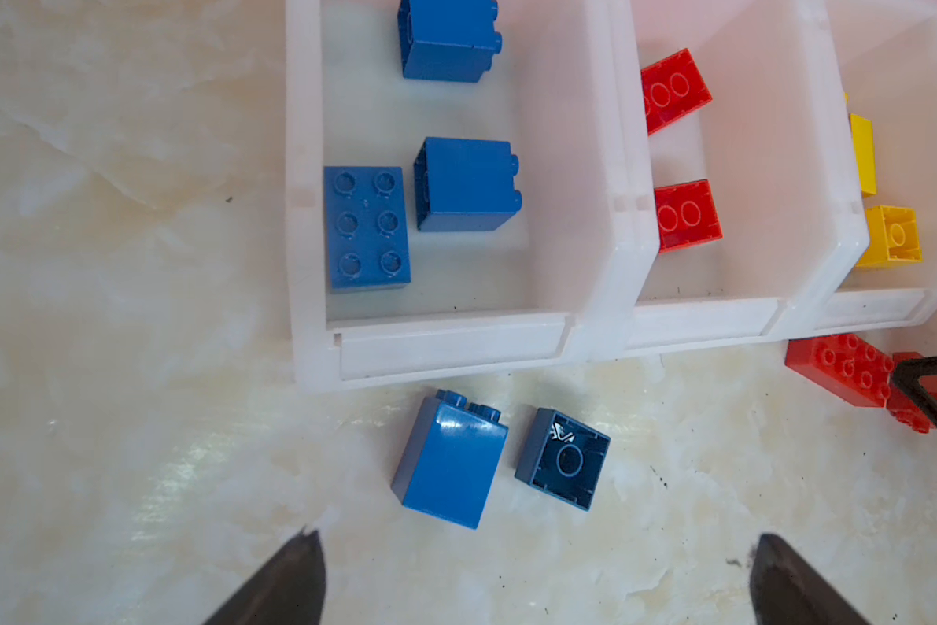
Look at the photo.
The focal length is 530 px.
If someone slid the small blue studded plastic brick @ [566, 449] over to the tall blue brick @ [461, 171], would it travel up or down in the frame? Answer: Up
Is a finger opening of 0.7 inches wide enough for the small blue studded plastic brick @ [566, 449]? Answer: No
